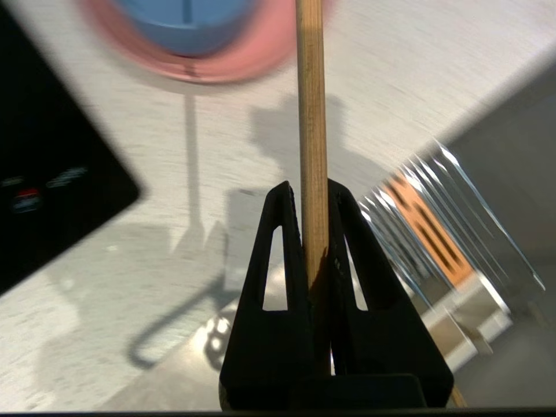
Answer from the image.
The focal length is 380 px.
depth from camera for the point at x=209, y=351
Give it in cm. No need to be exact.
Roughly 27 centimeters from the viewpoint.
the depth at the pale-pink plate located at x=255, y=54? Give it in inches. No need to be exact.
The depth is 11 inches.
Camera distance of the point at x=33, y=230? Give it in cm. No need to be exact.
It's 26 centimeters away.
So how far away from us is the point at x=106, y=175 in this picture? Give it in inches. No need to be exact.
Maybe 11 inches.
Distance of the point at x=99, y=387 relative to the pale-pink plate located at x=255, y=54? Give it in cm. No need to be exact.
Just about 27 centimeters.
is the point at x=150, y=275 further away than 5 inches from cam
Yes
